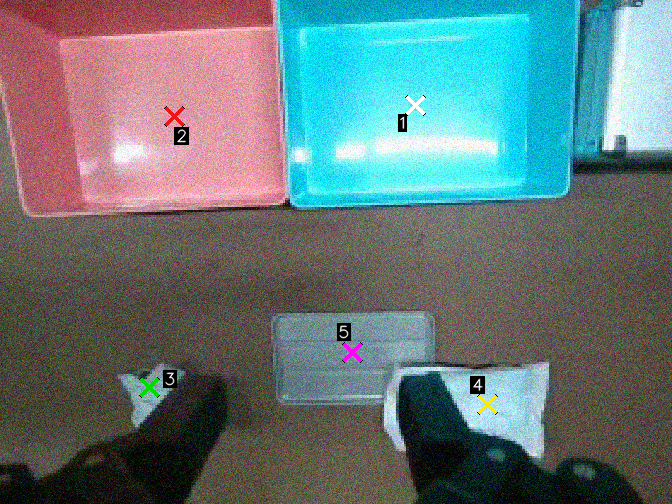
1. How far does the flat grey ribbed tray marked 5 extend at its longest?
About 0.240 m
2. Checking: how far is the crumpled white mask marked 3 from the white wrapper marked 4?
About 0.508 m
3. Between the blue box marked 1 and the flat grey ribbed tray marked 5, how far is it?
About 0.360 m
